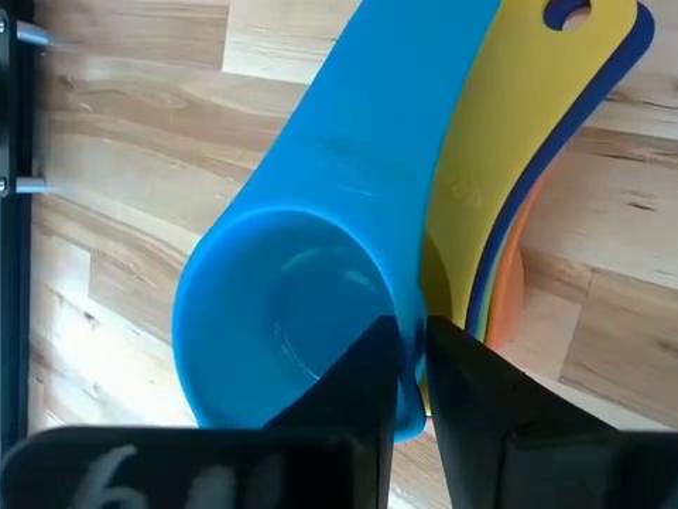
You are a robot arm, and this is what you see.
- How much distance separates the camera from the teal cup at (301, 283)?
(A) 7 cm
(B) 12 cm
- B
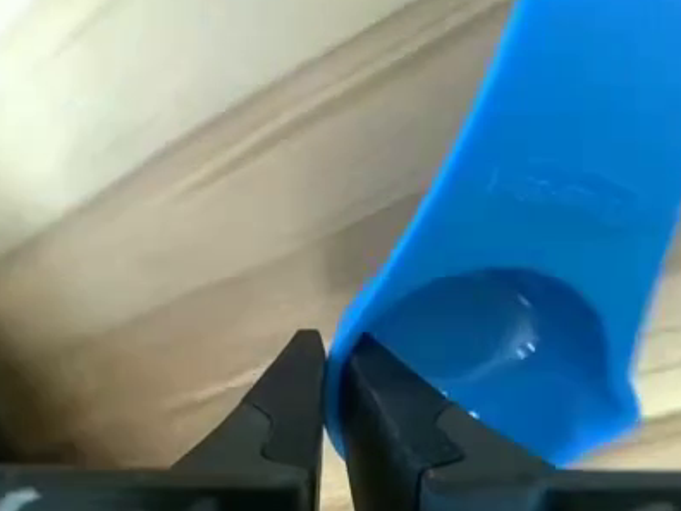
- How much distance separates the camera from the blue measuring cup at (506, 334)?
(A) 12 cm
(B) 24 cm
(C) 6 cm
- A
